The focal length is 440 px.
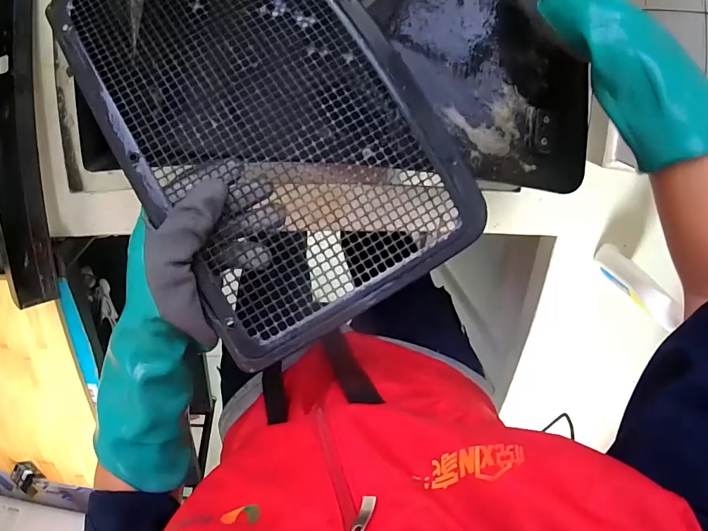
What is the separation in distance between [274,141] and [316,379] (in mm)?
269

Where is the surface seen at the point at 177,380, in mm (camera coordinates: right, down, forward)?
(-153, 102, 349)

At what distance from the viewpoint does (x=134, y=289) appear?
0.322 m

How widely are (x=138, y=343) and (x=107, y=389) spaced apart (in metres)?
0.059

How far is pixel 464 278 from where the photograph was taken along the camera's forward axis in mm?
1014

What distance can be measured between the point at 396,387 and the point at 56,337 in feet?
1.458

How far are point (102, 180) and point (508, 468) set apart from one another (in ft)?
1.901

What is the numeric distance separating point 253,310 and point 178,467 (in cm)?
17.6

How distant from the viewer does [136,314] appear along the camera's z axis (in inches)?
12.61

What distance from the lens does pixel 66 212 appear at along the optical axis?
464mm

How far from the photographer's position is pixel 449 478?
231 millimetres

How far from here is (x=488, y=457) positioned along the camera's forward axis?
0.228 metres

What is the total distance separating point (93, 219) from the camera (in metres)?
0.476

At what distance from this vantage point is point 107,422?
323 millimetres

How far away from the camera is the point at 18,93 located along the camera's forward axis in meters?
0.346

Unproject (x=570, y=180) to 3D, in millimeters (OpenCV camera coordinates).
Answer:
(252, -96, 447)

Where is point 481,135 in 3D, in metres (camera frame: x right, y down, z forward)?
(0.147, -0.144, 0.461)
